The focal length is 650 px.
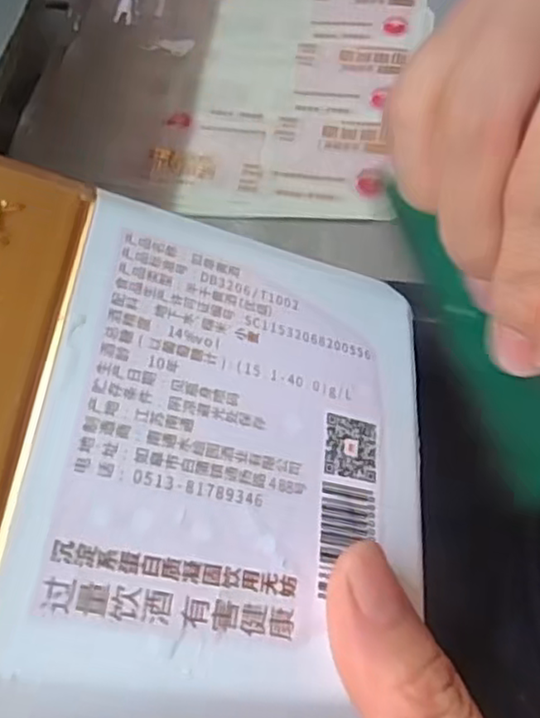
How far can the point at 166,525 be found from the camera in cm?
13.4

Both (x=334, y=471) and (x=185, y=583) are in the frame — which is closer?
(x=185, y=583)

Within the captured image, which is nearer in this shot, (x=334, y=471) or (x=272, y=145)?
(x=334, y=471)

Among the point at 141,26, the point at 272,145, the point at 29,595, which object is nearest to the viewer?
the point at 29,595

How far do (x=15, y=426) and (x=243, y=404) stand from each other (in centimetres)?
4.8

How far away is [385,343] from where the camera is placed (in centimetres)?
17.2

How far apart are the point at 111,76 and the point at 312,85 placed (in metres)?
0.138

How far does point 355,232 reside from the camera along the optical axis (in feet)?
1.186

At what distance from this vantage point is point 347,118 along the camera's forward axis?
15.36 inches

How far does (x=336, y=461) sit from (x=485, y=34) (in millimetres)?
98

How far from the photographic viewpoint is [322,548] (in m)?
0.148

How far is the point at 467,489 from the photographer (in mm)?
169

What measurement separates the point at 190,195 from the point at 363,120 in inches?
4.67

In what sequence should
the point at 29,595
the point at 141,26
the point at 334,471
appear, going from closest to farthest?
1. the point at 29,595
2. the point at 334,471
3. the point at 141,26

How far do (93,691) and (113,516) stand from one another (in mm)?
28

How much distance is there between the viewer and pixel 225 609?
135mm

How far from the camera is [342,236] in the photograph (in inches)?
14.19

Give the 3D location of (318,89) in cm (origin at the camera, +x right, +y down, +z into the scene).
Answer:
(3.1, -18.1, 40.1)

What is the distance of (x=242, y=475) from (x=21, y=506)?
0.044m

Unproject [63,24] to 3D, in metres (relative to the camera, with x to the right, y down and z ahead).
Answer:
(-0.154, -0.251, 0.439)

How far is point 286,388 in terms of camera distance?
15.4cm

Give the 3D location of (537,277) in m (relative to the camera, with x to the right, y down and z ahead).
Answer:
(0.053, -0.018, 0.129)
